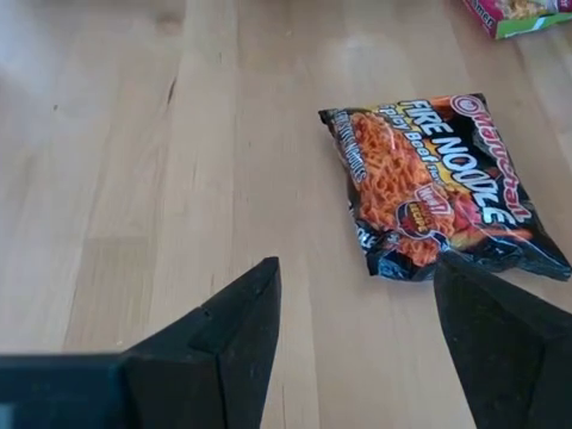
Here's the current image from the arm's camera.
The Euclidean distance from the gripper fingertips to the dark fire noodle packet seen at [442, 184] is 13.0 cm.
